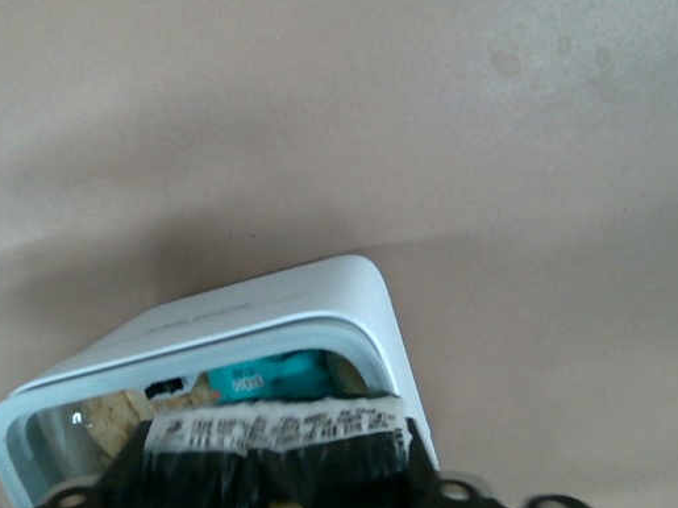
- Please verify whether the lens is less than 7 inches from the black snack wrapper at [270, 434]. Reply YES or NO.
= YES.
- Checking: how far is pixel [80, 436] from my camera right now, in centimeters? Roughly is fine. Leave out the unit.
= 21
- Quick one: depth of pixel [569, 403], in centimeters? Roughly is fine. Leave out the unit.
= 28
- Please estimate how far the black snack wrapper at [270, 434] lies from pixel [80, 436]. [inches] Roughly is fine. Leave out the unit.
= 5
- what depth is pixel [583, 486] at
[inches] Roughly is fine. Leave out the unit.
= 11
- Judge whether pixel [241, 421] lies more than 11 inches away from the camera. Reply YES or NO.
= NO.
